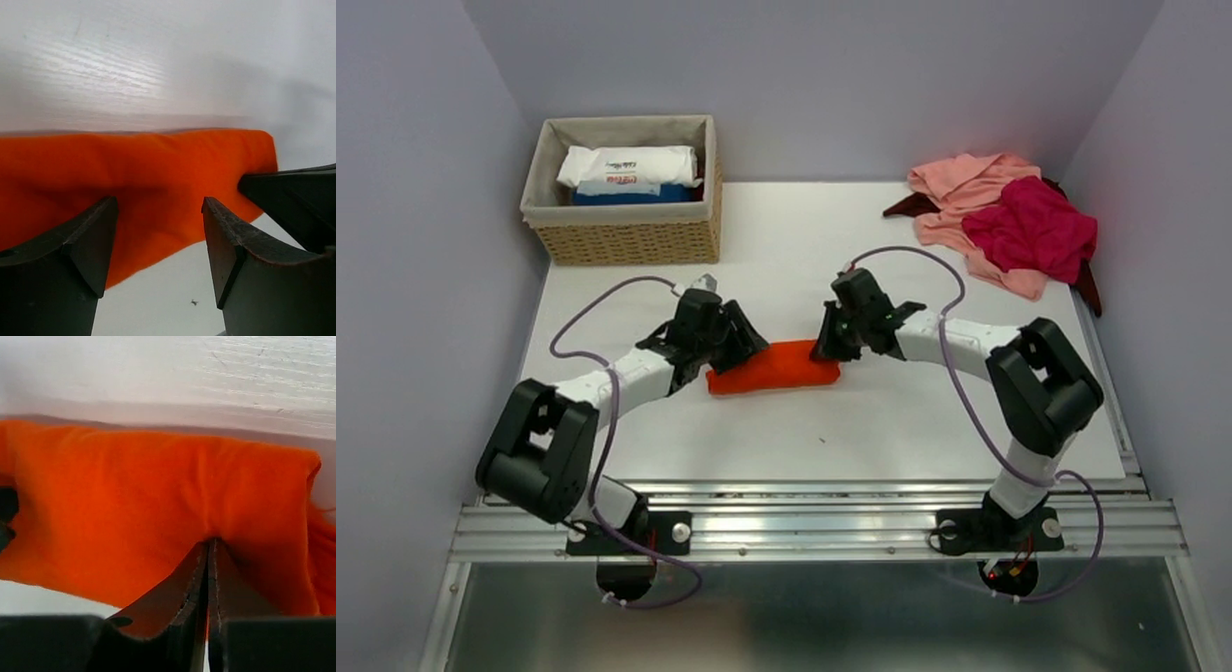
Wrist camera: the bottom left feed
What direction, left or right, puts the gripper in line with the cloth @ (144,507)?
Left.
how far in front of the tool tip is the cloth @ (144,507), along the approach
1.5 centimeters.
